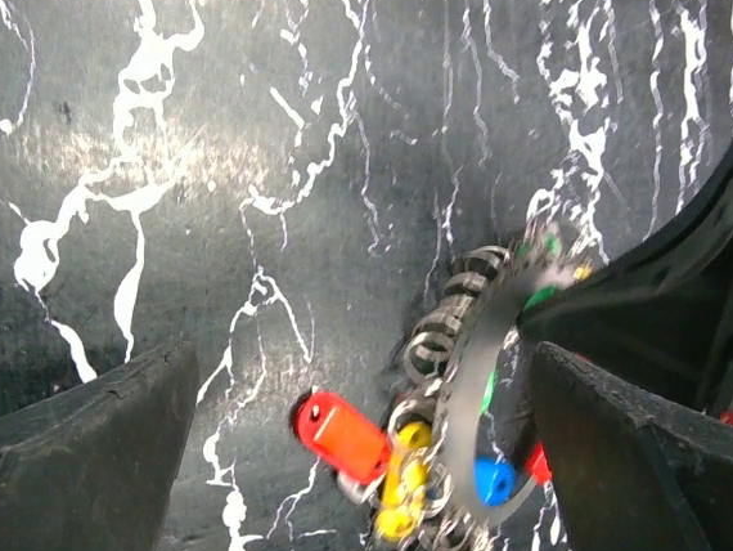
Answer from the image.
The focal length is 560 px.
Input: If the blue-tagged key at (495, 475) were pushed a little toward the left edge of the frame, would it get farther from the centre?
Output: no
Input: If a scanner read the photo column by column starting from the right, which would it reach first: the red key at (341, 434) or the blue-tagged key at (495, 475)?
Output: the blue-tagged key
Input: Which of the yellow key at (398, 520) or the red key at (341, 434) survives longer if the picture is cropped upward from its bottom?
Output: the red key
